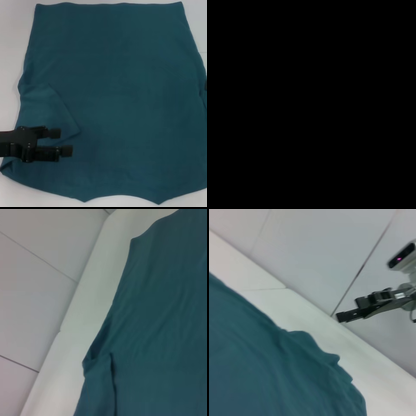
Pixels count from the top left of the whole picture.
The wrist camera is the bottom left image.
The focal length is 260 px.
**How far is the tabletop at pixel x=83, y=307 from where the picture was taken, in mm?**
873 millimeters

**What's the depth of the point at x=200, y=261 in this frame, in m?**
0.493 meters

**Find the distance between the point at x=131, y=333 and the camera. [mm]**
561 millimeters

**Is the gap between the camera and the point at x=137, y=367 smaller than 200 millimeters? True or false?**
false

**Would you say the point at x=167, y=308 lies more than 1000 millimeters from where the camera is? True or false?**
false

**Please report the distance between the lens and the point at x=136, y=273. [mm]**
683 millimeters

